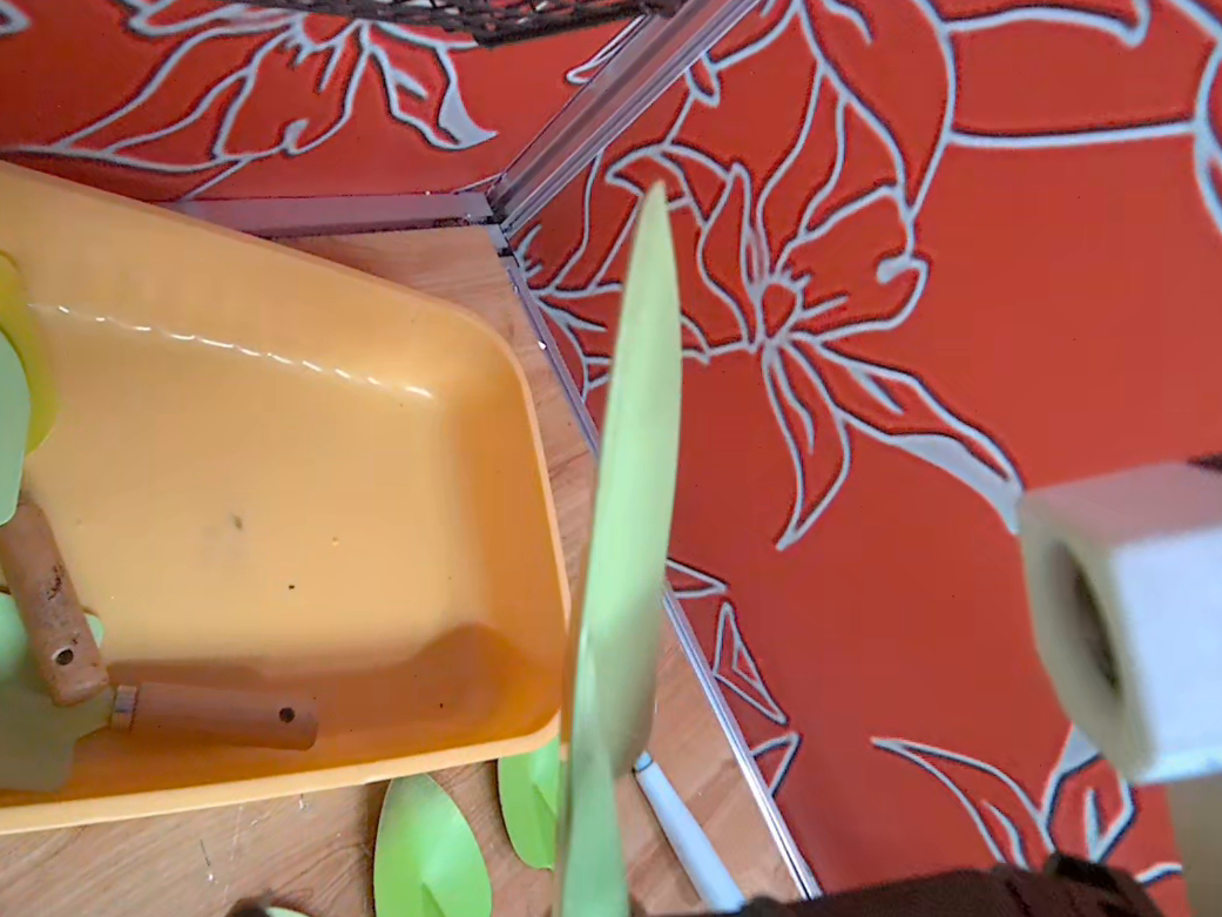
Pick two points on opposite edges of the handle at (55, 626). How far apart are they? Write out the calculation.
Real span ≈ 8.0 cm
Opposite edges: (14, 513), (83, 701)
Span in pixels = √((83 − 14)² + (701 − 513)²) = 200 px
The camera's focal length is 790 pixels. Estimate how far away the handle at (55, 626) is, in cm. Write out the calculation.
Depth = focal length × real span ÷ span in pixels = 790 × 8.0 ÷ 200 = 31.6 cm
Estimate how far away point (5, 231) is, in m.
0.34
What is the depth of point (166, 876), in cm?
34.2
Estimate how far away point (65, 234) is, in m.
0.35
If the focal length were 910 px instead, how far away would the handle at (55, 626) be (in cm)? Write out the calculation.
Depth = focal length × real span ÷ span in pixels = 910 × 8.0 ÷ 200 = 36.4 cm
